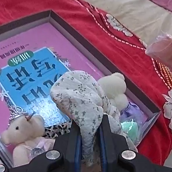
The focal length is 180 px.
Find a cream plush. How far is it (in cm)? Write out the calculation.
Location: (115, 87)
Edges: (108, 75), (127, 106)
Size in pixels = √((127 − 108)² + (106 − 75)²) = 36 px
True size ≈ 5.6 cm
Distance from the camera = focal length × true size ÷ size in pixels = 180 × 5.6 ÷ 36 = 28.0 cm
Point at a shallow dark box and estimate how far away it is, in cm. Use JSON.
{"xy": [0, 32], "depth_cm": 30.5}
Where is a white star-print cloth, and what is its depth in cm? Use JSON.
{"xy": [82, 94], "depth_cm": 11.8}
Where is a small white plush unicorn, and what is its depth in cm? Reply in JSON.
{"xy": [23, 129], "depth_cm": 18.4}
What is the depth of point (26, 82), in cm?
27.8
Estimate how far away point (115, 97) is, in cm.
26.5
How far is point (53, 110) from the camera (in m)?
0.261
